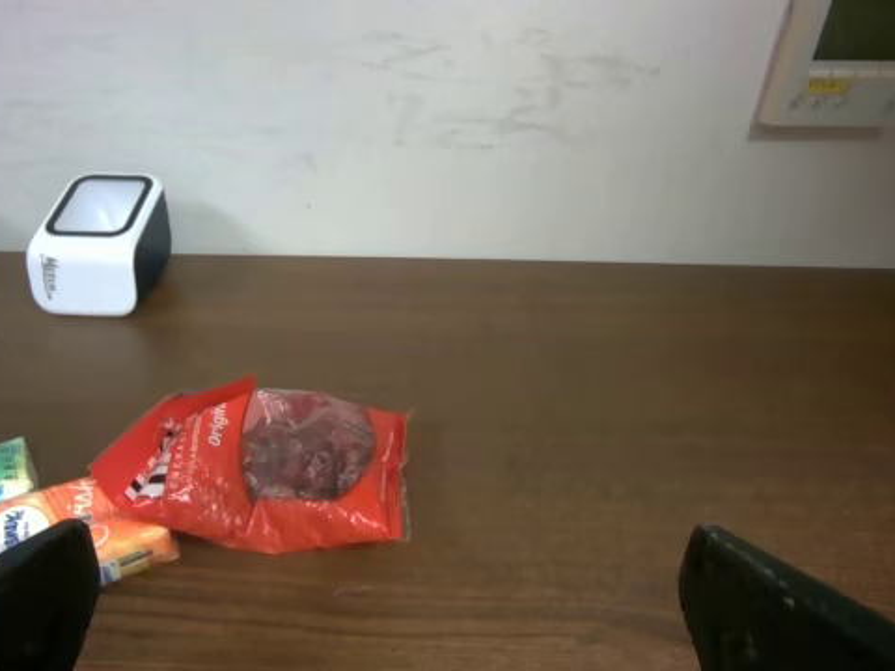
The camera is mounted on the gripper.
Is 10 centimetres more than the distance from the fingertips to the red bag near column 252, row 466? Reply YES or NO.
NO

If I'm looking through this camera, how far away is the packet near column 137, row 547 in centimeters? No need to be exact. Write numbers in words.
twenty-eight centimetres

Tell me if the packet near column 137, row 547 is further right than the fingers. Reply YES or NO.
NO

